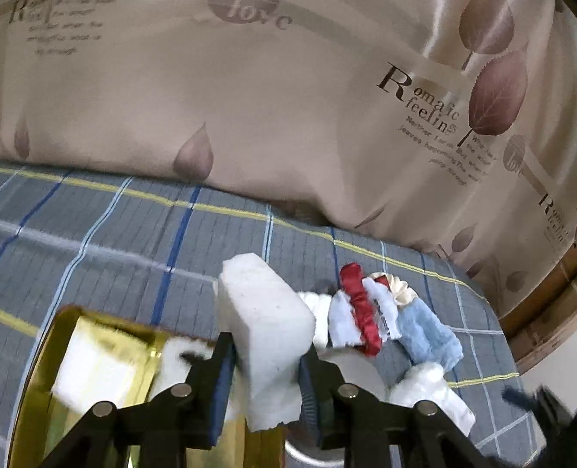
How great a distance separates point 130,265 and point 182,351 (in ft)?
0.43

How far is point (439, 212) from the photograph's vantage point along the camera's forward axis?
406 mm

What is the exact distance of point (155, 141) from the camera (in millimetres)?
298

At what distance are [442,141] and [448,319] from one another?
30.3 cm

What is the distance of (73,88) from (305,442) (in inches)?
18.24

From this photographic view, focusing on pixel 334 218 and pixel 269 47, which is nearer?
pixel 269 47

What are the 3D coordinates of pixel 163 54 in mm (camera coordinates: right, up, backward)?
(-134, 214, -230)

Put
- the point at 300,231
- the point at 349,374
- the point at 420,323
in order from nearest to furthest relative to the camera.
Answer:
the point at 349,374 → the point at 420,323 → the point at 300,231

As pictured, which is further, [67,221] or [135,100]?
[135,100]

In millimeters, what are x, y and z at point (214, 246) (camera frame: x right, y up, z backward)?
(-85, -14, -299)

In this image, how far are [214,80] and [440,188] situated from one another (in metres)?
0.35

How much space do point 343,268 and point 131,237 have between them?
0.24 m

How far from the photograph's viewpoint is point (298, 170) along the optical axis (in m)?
0.35

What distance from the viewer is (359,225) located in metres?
0.42

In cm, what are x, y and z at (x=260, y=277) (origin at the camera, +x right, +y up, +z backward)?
(-1.3, -2.1, -12.7)

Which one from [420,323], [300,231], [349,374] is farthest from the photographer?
[300,231]

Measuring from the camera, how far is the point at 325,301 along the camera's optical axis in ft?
0.89

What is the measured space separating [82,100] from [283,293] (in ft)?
1.13

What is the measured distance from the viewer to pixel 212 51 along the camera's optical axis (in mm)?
243

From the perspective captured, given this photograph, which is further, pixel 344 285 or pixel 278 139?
pixel 278 139

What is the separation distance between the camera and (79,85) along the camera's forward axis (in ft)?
0.71

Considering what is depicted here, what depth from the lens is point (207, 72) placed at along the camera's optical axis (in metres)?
0.26

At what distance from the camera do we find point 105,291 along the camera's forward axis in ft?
0.66
